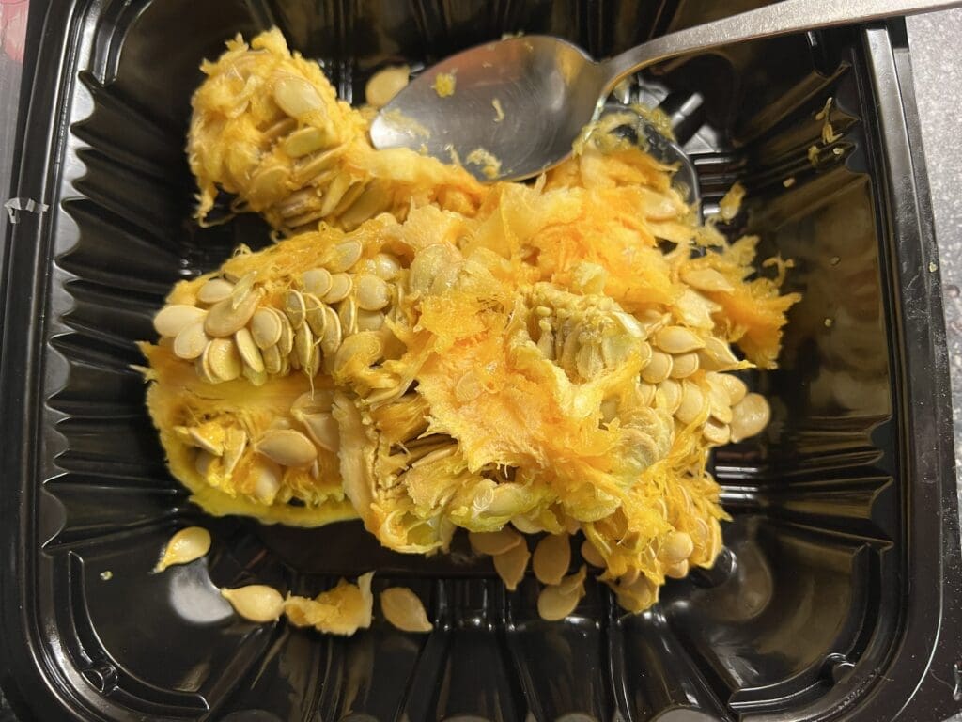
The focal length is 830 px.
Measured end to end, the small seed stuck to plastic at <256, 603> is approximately 17 millimeters.
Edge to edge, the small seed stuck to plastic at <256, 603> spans 10 millimeters.
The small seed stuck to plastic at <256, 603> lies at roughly 226 millimeters from the camera.
